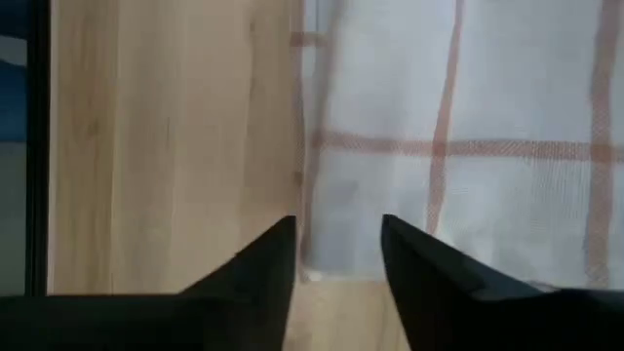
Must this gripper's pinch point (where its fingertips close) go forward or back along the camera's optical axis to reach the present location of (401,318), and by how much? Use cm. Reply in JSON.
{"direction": "back", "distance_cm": 2.2}

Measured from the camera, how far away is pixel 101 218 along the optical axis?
200mm

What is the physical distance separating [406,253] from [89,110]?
0.206 meters

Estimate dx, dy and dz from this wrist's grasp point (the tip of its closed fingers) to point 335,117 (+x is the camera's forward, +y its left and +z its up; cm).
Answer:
(3.8, -0.1, 4.6)

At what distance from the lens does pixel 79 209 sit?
20.3cm

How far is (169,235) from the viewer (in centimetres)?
18.7

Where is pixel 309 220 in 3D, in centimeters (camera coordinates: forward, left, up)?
(15.2, 0.1, -2.1)

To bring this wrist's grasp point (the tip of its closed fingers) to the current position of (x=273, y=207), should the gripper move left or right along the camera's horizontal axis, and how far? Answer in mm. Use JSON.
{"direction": "left", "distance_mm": 31}

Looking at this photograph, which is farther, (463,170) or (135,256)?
(135,256)

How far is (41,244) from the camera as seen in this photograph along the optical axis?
0.214m

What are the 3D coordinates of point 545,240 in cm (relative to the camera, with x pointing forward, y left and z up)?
(13.3, -10.0, -2.7)

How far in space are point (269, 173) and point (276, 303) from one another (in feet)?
0.330

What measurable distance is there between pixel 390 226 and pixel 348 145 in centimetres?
6.1

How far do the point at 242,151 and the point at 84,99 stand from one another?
11.2cm

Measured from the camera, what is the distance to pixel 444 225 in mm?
144

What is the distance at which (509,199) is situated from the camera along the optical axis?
0.136m

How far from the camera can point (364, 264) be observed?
0.153m

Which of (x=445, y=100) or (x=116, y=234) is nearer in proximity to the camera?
(x=445, y=100)

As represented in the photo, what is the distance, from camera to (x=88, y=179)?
199 millimetres

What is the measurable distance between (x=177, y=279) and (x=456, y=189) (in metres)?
0.163

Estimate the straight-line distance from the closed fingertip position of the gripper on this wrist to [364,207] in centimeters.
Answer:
4.3

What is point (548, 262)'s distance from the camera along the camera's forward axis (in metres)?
0.134

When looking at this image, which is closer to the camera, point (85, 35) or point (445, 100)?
point (445, 100)

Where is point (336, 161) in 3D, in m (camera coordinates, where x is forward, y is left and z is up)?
(0.148, -0.012, 0.007)

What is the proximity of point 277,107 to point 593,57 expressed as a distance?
0.135m
